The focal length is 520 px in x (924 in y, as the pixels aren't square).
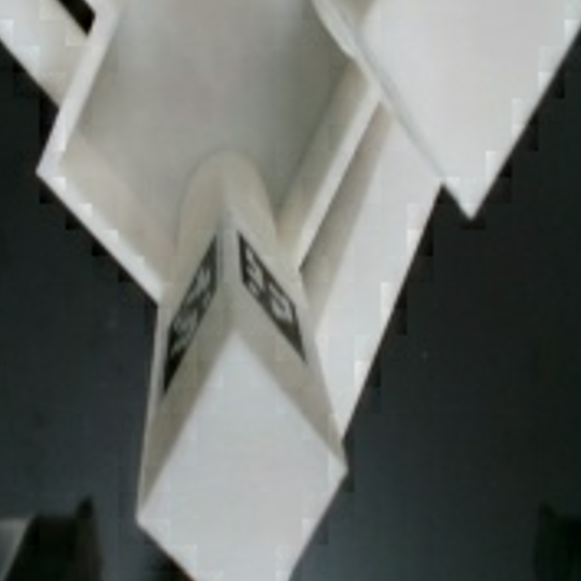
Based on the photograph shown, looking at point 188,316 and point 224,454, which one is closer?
point 224,454

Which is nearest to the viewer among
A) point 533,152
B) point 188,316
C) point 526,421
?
point 188,316

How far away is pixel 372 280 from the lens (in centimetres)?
16.6

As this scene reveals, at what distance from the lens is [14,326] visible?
18.3cm

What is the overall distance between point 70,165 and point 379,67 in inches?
3.91

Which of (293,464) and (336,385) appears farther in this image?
(336,385)

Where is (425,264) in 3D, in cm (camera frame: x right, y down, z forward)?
(5.2, -0.6, 20.1)

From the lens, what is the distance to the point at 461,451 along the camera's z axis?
22.5cm

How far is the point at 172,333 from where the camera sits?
13.2 centimetres

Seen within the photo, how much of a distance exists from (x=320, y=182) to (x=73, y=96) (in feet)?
0.236

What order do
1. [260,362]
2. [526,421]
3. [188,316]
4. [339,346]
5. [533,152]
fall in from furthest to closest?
[526,421] > [533,152] > [339,346] > [188,316] > [260,362]

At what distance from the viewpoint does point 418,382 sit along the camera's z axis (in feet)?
0.700

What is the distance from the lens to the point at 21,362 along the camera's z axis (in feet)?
0.612

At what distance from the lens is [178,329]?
12.9cm

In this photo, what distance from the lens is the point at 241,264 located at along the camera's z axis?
4.77 inches

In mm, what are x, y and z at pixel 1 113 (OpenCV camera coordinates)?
(-94, -32, 166)

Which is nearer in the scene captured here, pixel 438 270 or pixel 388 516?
pixel 438 270

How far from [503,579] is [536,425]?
47 mm

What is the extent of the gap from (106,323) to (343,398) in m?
0.087

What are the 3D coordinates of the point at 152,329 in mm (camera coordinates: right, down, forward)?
(-51, 8, 191)

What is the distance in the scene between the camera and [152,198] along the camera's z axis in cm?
17.6

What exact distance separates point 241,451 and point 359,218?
0.241ft
